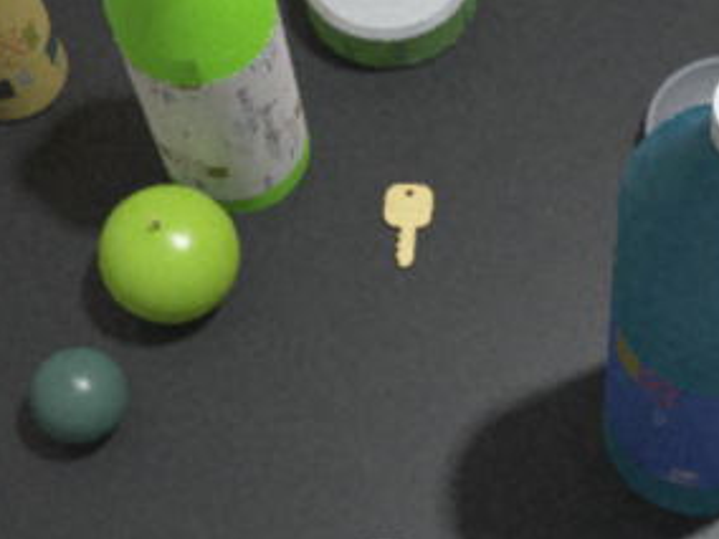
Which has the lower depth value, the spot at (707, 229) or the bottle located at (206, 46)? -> The spot at (707, 229).
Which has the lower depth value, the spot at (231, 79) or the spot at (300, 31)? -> The spot at (231, 79).
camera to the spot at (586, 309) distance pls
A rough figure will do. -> About 96 cm.
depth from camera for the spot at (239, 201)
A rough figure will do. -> About 98 cm.
